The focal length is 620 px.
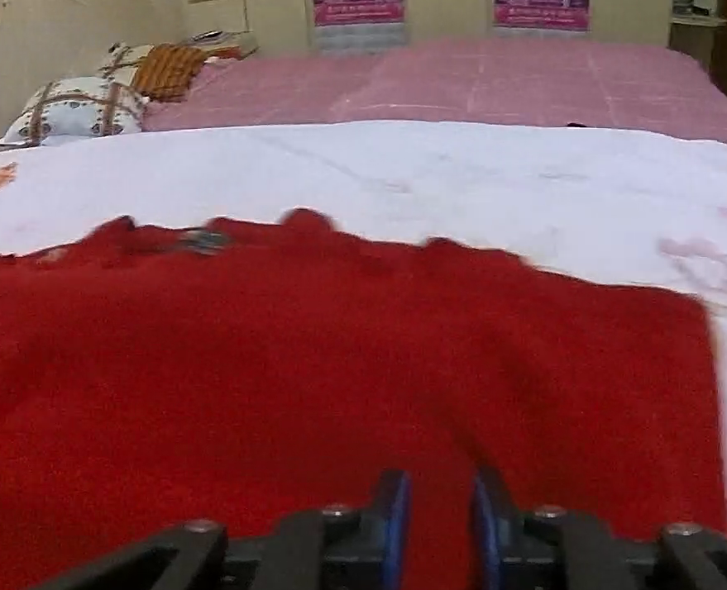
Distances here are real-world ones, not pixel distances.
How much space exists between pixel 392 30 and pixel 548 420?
8.235ft

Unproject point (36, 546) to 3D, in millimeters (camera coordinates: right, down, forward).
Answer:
(-88, 62, 137)

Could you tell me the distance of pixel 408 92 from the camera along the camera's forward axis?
132.5 centimetres

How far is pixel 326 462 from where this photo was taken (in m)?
0.157

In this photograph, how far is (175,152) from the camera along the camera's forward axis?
46.8 cm

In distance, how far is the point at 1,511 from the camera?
14.4 cm

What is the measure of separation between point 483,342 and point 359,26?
2.504m

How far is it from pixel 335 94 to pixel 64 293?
4.770 feet

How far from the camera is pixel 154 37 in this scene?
220.4cm

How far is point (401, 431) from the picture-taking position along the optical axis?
0.162 meters

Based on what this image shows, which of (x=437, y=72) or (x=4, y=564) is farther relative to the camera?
(x=437, y=72)

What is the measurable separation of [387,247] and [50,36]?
6.080 feet

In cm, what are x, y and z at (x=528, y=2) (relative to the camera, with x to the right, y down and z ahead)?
(61.7, -118.7, 222.6)

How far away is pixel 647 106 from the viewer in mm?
1205

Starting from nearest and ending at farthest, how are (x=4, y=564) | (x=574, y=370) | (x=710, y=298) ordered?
(x=4, y=564)
(x=574, y=370)
(x=710, y=298)

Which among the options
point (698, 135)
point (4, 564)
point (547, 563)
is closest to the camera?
point (547, 563)

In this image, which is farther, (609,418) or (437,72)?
(437,72)

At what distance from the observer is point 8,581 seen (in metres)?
0.129

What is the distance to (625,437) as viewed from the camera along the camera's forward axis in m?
0.147

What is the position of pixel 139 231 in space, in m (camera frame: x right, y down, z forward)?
(-0.127, -0.037, 0.333)

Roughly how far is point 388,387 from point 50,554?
10.5 centimetres

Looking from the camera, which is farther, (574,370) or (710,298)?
(710,298)

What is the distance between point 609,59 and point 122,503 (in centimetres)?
178.1
